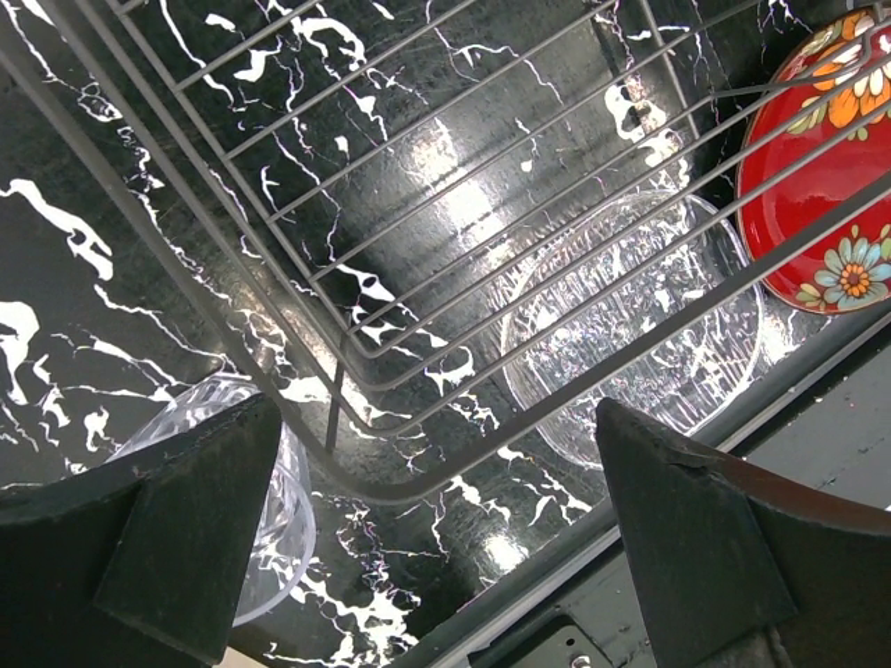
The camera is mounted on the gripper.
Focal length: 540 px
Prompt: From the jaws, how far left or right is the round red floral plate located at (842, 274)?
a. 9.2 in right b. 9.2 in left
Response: a

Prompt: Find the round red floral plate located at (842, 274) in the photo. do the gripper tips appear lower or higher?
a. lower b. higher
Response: a

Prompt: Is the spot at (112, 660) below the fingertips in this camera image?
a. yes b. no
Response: a

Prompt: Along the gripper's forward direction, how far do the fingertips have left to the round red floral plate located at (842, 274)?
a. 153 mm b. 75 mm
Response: a

